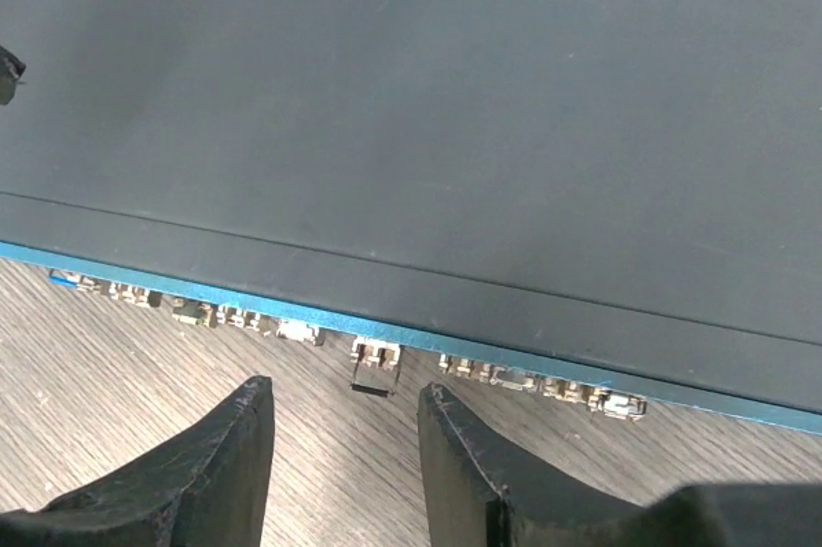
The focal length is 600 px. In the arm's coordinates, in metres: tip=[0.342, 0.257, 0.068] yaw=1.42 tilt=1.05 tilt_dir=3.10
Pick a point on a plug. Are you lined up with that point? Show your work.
Plug: at (374, 370)
Where the gripper would land if it went straight down: (376, 402)
Error right in the image: about 0.004 m
Error up in the image: about 0.009 m
Image right, in the arm's axes = (cos(yaw), sin(yaw)) = (cos(1.42), sin(1.42)) = (0.150, 0.989)
Image up, in the arm's axes = (-sin(yaw), cos(yaw)) = (-0.989, 0.150)
Move = error right * image right + error up * image up = 0.004 * (0.150, 0.989) + 0.009 * (-0.989, 0.150) = (-0.008, 0.005) m
New position = tip + move = (0.342, 0.257) + (-0.008, 0.005) = (0.334, 0.262) m
Distance to move = sqrt((-0.008)^2 + 0.005^2) = 0.009 m
Lined up (within 0.02 m)? 0.009 < 0.02, so yes
